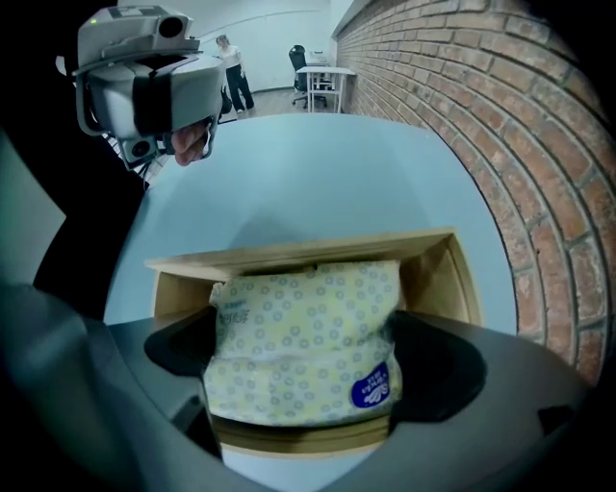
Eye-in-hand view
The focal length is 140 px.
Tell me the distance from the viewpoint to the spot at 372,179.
Maybe 204 millimeters.
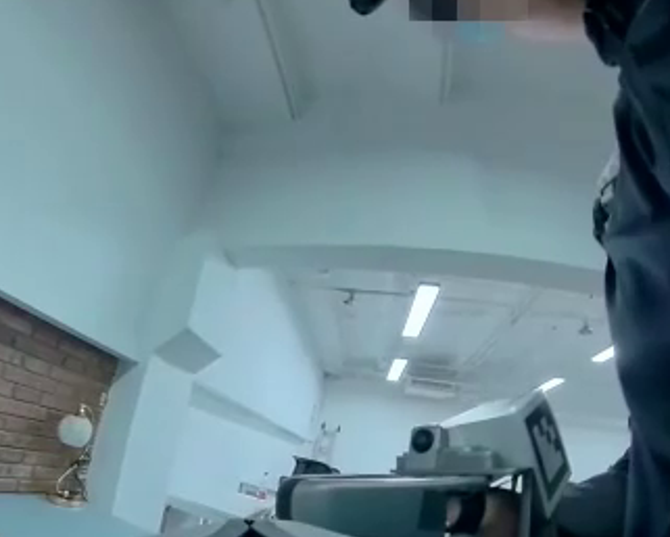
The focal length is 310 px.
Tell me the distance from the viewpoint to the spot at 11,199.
Maybe 660 millimeters.
